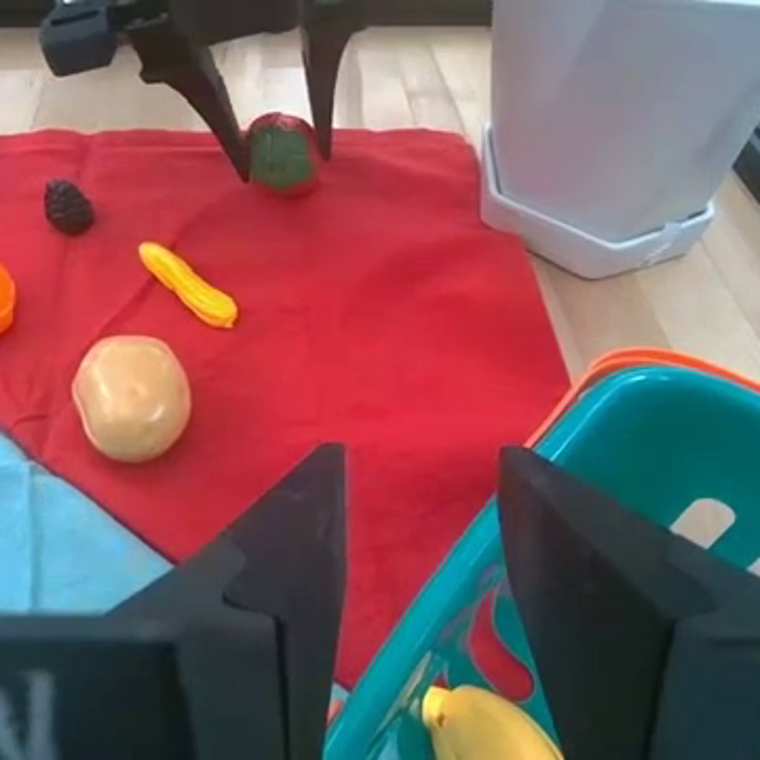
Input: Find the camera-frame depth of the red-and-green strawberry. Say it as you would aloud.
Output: thirty-six centimetres
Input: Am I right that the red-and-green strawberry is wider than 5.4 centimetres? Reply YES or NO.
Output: NO
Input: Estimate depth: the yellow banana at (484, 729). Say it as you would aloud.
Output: twenty centimetres
